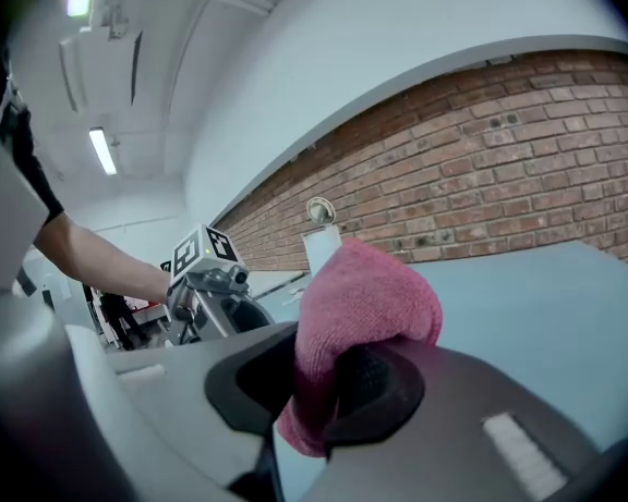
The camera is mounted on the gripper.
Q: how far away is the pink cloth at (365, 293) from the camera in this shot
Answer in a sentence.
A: I'd estimate 8.2 cm.
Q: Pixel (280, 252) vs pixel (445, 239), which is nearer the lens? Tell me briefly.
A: Closer: pixel (445, 239)
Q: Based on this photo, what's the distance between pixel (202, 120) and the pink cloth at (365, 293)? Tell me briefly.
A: approx 293.6 cm
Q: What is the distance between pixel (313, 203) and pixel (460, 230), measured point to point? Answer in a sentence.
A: My estimate is 57.7 cm.
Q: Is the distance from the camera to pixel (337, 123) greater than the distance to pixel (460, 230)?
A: yes
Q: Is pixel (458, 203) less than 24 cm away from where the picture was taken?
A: no
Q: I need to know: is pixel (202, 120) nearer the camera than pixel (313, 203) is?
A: no
